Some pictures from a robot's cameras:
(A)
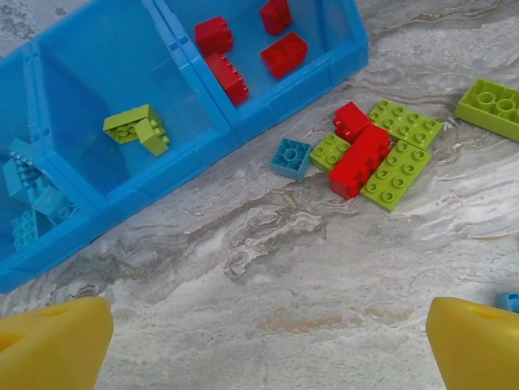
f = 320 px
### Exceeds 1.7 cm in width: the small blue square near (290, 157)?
yes

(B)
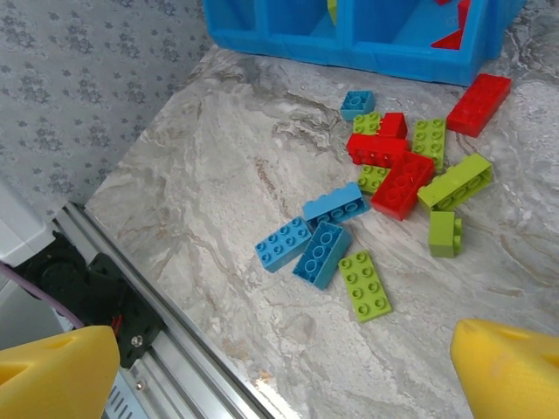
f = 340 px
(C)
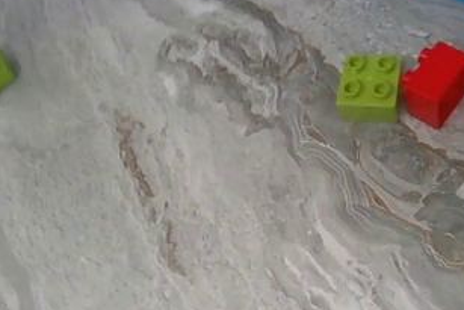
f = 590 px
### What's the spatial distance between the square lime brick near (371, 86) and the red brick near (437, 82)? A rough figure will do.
4 cm

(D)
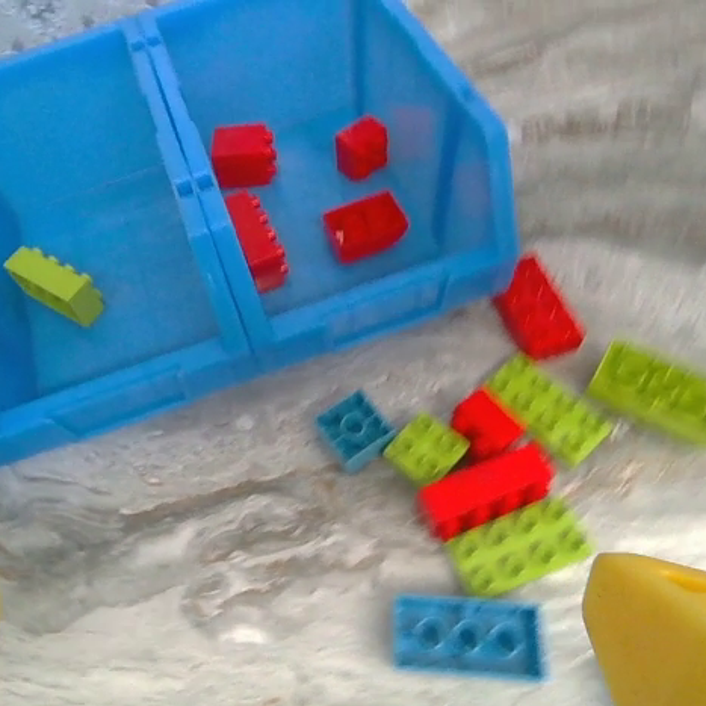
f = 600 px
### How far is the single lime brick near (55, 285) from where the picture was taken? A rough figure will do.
38 cm

